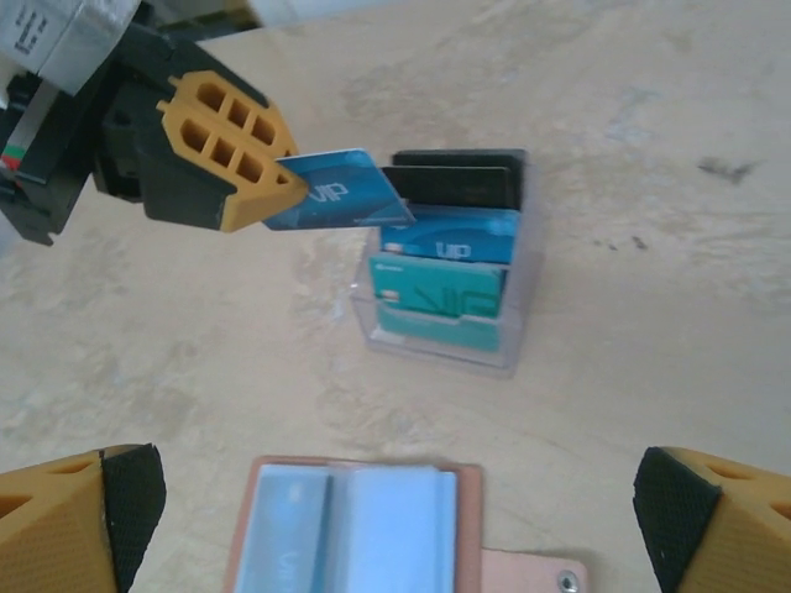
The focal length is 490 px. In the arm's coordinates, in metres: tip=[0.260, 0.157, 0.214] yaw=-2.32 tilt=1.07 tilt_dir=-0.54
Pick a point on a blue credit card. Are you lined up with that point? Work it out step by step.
Blue credit card: at (350, 197)
Spot straight below the gripper: (538, 551)
Error right in the image: about -0.042 m
Error up in the image: about 0.130 m
Image right, in the arm's axes = (cos(yaw), sin(yaw)) = (cos(-2.32), sin(-2.32)) = (-0.681, -0.732)
Image up, in the arm's axes = (-sin(yaw), cos(yaw)) = (0.732, -0.681)
Move = error right * image right + error up * image up = -0.042 * (-0.681, -0.732) + 0.130 * (0.732, -0.681) = (0.124, -0.058) m
Target = tip + move = (0.260, 0.157) + (0.124, -0.058) = (0.384, 0.099) m
Distance to move = sqrt(0.124^2 + (-0.058)^2) = 0.137 m
Lined up (within 0.02 m)? 0.137 >= 0.02, so no
